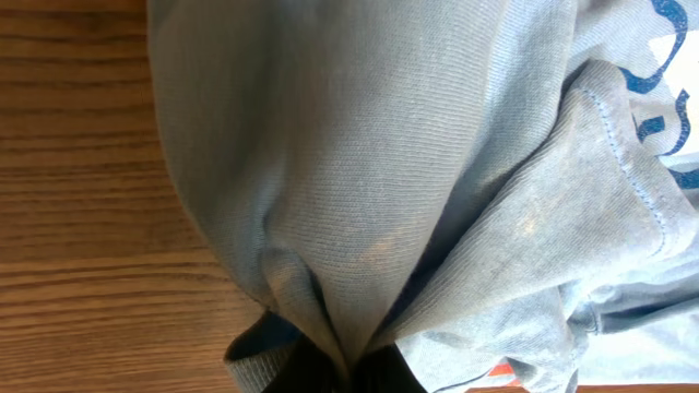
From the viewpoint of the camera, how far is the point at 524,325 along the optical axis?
0.171m

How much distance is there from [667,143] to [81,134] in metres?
0.234

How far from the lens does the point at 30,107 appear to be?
11.3cm

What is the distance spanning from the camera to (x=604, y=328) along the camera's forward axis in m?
0.204

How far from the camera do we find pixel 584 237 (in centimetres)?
15.4

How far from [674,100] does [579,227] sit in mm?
65

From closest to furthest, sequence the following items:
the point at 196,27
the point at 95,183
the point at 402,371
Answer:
the point at 402,371, the point at 196,27, the point at 95,183

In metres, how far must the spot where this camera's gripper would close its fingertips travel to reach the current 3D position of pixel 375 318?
0.008

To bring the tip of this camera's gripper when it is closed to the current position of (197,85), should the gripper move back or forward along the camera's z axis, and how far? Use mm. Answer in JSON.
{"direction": "forward", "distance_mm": 22}

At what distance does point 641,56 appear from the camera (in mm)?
138

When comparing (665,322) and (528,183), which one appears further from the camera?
(665,322)

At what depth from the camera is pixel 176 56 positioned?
11.2 cm

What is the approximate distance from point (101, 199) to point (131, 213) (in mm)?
11

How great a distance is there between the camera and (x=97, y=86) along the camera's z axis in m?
0.113

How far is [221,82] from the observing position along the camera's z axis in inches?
4.58

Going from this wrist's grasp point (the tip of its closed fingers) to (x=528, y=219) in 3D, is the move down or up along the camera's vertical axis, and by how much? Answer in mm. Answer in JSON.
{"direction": "up", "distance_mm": 25}

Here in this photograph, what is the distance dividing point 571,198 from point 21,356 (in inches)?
9.93

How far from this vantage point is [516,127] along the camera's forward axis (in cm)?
13.5

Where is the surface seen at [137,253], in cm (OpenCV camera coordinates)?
(-8.7, 2.3, 14.3)

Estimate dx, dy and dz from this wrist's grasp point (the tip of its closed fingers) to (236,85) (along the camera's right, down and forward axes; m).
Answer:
(-0.036, -0.070, 0.021)

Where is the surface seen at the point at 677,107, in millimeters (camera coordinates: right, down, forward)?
(138, -38, 148)

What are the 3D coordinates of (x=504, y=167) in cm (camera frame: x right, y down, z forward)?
(6.1, -1.2, 14.0)

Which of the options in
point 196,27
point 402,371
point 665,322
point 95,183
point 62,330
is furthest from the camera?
point 665,322

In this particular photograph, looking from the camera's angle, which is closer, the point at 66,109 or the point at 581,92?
the point at 66,109

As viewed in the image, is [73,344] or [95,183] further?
[73,344]

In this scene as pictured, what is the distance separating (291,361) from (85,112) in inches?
4.31

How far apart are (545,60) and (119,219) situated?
0.170 meters
